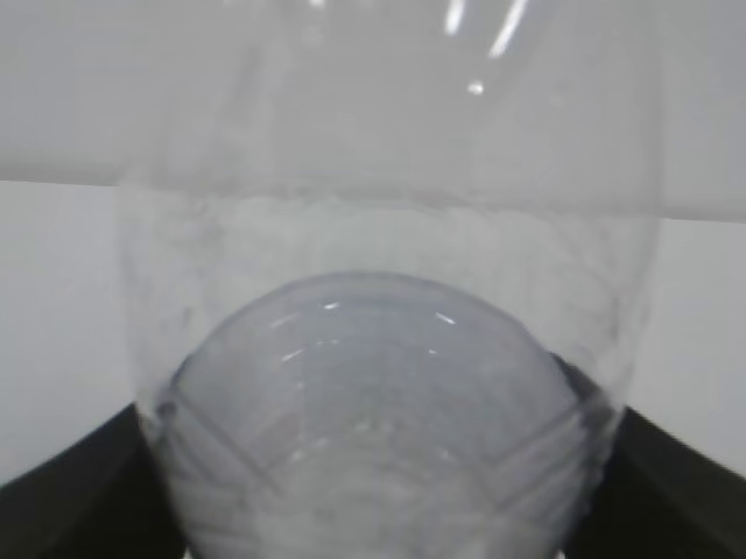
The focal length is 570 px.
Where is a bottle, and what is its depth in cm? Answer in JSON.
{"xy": [309, 162], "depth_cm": 34.9}
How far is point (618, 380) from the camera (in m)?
0.252
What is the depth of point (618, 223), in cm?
34.5
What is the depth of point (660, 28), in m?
0.298
